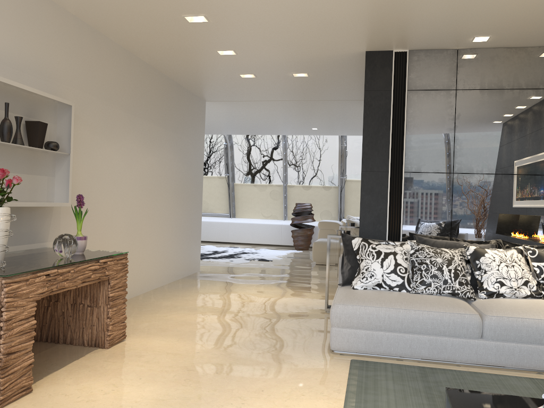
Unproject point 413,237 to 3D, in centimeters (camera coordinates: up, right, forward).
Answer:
(-36, 151, 503)

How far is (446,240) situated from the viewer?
4965mm

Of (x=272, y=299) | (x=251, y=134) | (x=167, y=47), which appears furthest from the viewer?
(x=251, y=134)

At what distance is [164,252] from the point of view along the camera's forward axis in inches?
260

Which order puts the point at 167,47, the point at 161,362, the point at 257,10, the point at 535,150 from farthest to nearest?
the point at 167,47 → the point at 535,150 → the point at 257,10 → the point at 161,362

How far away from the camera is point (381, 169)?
16.7 feet

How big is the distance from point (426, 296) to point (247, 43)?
3.12 metres

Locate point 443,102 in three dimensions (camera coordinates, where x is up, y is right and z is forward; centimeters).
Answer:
(107, 181, 497)

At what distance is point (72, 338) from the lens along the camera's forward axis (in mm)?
3823

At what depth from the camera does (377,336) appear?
3.74 metres

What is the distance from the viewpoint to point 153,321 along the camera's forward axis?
464cm

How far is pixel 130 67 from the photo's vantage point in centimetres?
547

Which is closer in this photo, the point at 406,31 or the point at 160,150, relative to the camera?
the point at 406,31

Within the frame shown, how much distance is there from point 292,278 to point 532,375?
440cm

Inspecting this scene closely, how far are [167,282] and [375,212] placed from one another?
3.24 m

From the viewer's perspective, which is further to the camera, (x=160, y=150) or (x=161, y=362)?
(x=160, y=150)

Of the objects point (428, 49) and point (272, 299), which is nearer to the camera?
point (428, 49)

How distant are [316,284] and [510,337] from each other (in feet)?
12.3

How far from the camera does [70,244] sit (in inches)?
136

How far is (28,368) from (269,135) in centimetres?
1050

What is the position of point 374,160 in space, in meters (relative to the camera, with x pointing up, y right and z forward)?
(0.48, 1.11, 5.11)

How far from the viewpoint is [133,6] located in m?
4.15

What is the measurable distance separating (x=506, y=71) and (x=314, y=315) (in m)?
3.25
